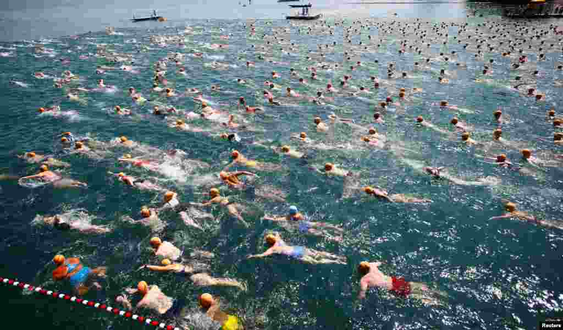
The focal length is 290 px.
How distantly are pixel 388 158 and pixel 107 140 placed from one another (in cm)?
1599

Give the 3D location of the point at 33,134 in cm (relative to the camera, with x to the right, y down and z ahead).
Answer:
(-1522, -187, 1808)

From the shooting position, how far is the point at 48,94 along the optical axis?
81.2ft

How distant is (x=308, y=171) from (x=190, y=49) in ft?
118

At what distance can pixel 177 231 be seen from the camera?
428 inches

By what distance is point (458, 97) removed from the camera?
23.7 meters

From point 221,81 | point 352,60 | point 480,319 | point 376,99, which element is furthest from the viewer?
point 352,60

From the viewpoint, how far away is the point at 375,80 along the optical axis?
91.2 ft

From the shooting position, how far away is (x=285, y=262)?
9.73 meters

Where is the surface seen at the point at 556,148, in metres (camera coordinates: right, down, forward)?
(14.76, -0.90, 15.82)

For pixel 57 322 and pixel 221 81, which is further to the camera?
pixel 221 81

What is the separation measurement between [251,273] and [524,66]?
37.4 m

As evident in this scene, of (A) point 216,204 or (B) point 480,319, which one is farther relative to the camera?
(A) point 216,204

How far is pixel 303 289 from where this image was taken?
346 inches

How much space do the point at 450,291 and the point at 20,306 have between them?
12163 millimetres

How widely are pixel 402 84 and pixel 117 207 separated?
25.0 meters

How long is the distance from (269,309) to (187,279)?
109 inches

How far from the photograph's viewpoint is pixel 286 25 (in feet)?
214

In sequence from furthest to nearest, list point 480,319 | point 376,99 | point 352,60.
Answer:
point 352,60 → point 376,99 → point 480,319

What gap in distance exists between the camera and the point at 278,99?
944 inches

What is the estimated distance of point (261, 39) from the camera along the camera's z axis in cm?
5034

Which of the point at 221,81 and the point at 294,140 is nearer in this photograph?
the point at 294,140

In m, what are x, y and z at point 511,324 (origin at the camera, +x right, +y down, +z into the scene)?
(5.88, 4.09, 7.55)
